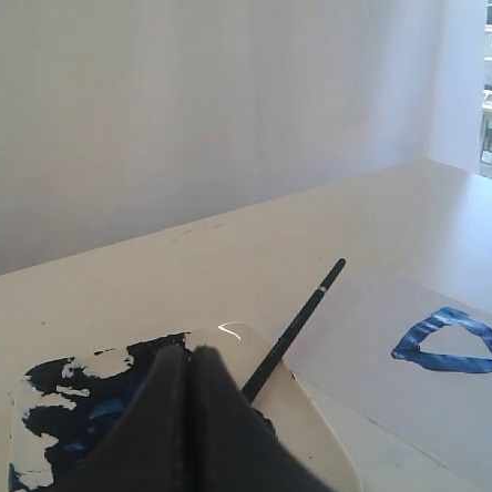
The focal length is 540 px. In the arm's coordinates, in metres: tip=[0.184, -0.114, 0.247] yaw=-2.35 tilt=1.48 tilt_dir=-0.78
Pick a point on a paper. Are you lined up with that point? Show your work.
Paper: at (472, 420)
Going straight down, the gripper lands: below the image
Gap right in the image ≈ 0.210 m
Gap up in the image ≈ 0.223 m
Image right, in the arm's axes = (cos(yaw), sin(yaw)) = (cos(-2.35), sin(-2.35)) = (-0.703, -0.711)
Image up, in the arm's axes = (-sin(yaw), cos(yaw)) = (0.711, -0.703)
Move = gap right × image right + gap up × image up = 0.210 × (-0.703, -0.711) + 0.223 × (0.711, -0.703) = (0.011, -0.306) m
Target = tip + move = (0.184, -0.114) + (0.011, -0.306) = (0.195, -0.420) m
Length of the move = √(0.011² + (-0.306)²) = 0.306 m
Lined up (within 0.02 m)? 0.306 ≥ 0.02, so no
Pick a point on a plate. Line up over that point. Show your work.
Plate: at (73, 398)
Going straight down, the gripper lands: below the image
Gap right in the image ≈ -0.105 m
Gap up in the image ≈ 0.271 m
Image right, in the arm's axes = (cos(yaw), sin(yaw)) = (cos(-2.35), sin(-2.35)) = (-0.703, -0.711)
Image up, in the arm's axes = (-sin(yaw), cos(yaw)) = (0.711, -0.703)
Move = gap right × image right + gap up × image up = -0.105 × (-0.703, -0.711) + 0.271 × (0.711, -0.703) = (0.266, -0.116) m
Target = tip + move = (0.184, -0.114) + (0.266, -0.116) = (0.450, -0.230) m
Length of the move = √(0.266² + (-0.116)²) = 0.290 m
Already lined up (within 0.02 m)? 0.290 ≥ 0.02, so no
